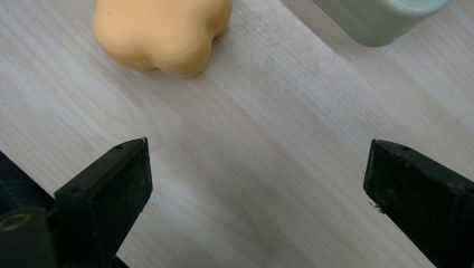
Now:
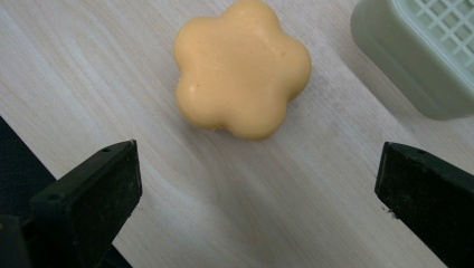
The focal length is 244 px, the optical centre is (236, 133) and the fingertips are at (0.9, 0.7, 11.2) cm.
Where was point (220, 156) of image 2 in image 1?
[158, 101]
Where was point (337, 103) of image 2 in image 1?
[271, 37]
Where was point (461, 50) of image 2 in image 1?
out of view
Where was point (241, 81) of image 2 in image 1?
[154, 5]
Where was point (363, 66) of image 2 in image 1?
out of view
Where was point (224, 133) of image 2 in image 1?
[157, 75]
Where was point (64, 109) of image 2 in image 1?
out of view
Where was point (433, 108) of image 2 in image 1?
[366, 35]
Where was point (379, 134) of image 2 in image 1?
[316, 65]
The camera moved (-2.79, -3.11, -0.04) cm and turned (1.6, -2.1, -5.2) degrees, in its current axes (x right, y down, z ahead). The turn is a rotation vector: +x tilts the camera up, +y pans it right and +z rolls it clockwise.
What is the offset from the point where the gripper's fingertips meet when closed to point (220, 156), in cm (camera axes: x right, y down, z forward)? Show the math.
Match in image 1: (158, 101)
Lens distortion: small
With the camera's turn undone = (158, 101) rotated by (-1.6, 2.1, 5.2) degrees = (171, 102)
Disparity in y = 102 - 156 = -54 px
Pixels from centre = 102 - 133 = -31 px
Depth = (focal length * move down - pixels from centre * move ahead) / disparity = (244 * (-3.11) - (-31) * (-0.04)) / (-54) = (-758.84 - 1.24) / (-54) = -760.08 / (-54) = 14.1 cm
Right of the camera = (x - centre x) * depth / focal length = (220 - 236) * 14.1 / 244 = -0.9 cm
Down from the camera = (y - centre y) * depth / focal length = (156 - 133) * 14.1 / 244 = 1.3 cm
Offset = (right, down, depth) - fingertips = (-0.9, 1.3, 14.1) - (0.9, 0.7, 11.2) = (-1.8, 0.6, 2.9) cm
Between the fingers? no
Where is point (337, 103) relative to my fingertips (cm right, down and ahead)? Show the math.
Match in image 1: (271, 37)
Lens distortion: small
With the camera's turn undone = (271, 37) rotated by (-1.6, 2.1, 5.2) degrees = (288, 48)
Disparity in y = 48 - 103 = -55 px
Pixels from centre = 48 - 133 = -85 px
Depth = (focal length * move down - pixels from centre * move ahead) / disparity = (244 * (-3.11) - (-85) * (-0.04)) / (-55) = (-758.84 - 3.4) / (-55) = -762.24 / (-55) = 13.9 cm
Right of the camera = (x - centre x) * depth / focal length = (337 - 236) * 13.9 / 244 = 5.8 cm
Down from the camera = (y - centre y) * depth / focal length = (103 - 133) * 13.9 / 244 = -1.7 cm
Offset = (right, down, depth) - fingertips = (5.8, -1.7, 13.9) - (0.9, 0.7, 11.2) = (4.9, -2.4, 2.7) cm
Between the fingers? no
